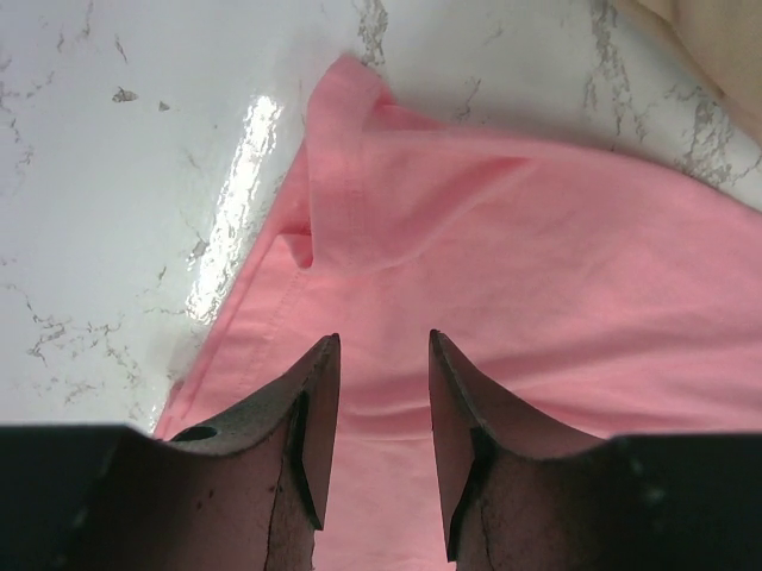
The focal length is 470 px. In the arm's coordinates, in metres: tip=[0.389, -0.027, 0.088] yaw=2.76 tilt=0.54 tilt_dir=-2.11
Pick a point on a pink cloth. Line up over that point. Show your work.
Pink cloth: at (593, 276)
Spot straight below the gripper: (369, 271)
Offset right in the picture: about 0.110 m
Offset up in the picture: about -0.006 m
Picture right, in the arm's axes = (cos(yaw), sin(yaw)) = (cos(2.76), sin(2.76)) = (-0.928, 0.372)
Picture up, in the arm's axes = (-sin(yaw), cos(yaw)) = (-0.372, -0.928)
Move = offset right * picture right + offset up * picture up = 0.110 * (-0.928, 0.372) + (-0.006) * (-0.372, -0.928) = (-0.100, 0.046) m
Target = tip + move = (0.389, -0.027) + (-0.100, 0.046) = (0.289, 0.019) m
Length of the move = sqrt((-0.100)^2 + 0.046^2) = 0.110 m
Lined up to begin with (within 0.02 m)? 0.110 >= 0.02, so no
